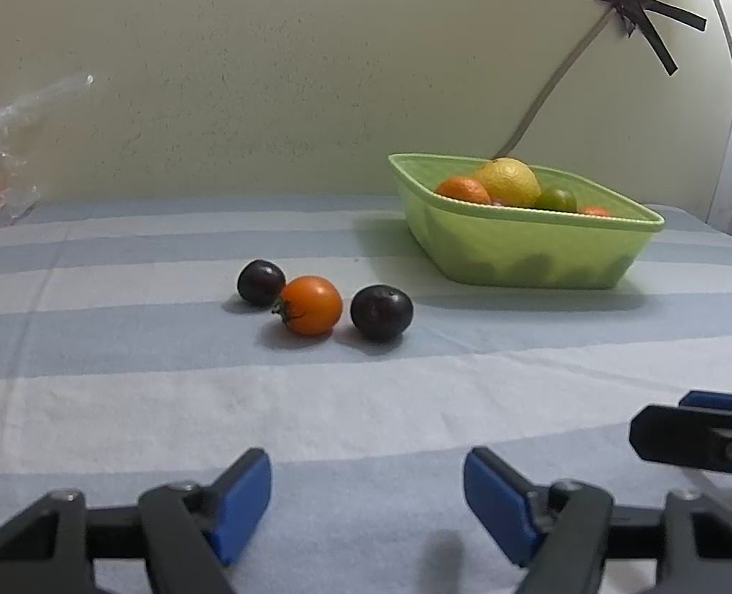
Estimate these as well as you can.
In three-dimensional space, how far apart are pixel (520, 16) and pixel (196, 107) (inches)? Digits only. Answer: 13.2
the depth at pixel (654, 154) (inches)? Digits only. Answer: 24.1
Pixel (520, 16) is less than 10 in from camera, true? Write 1 for yes and 0 for no. Answer: 0
Pixel (196, 107) is how far from the camera (inches)? Digits only. Answer: 17.8
Pixel (722, 465) or pixel (335, 371): which one is farther away from the camera? Answer: pixel (335, 371)
Camera distance of pixel (573, 45) (inches)? Digits only. Answer: 20.4
How far from the camera would you say pixel (254, 278) is (inches)? Digits only. Answer: 10.6
